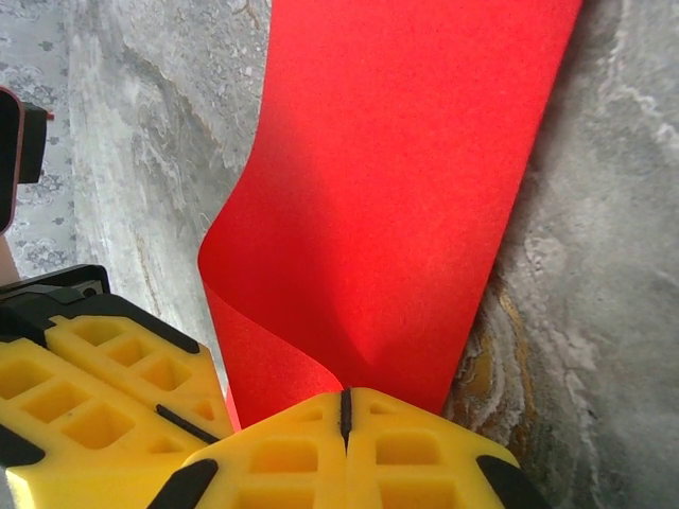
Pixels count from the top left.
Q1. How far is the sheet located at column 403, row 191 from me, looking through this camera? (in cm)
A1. 8.4

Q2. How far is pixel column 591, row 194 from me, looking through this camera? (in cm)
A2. 6.0

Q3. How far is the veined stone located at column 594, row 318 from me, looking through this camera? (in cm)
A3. 6.2

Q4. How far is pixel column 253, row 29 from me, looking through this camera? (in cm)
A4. 13.3

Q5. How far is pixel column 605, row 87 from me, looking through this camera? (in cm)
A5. 5.8

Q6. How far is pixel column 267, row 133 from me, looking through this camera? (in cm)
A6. 11.5

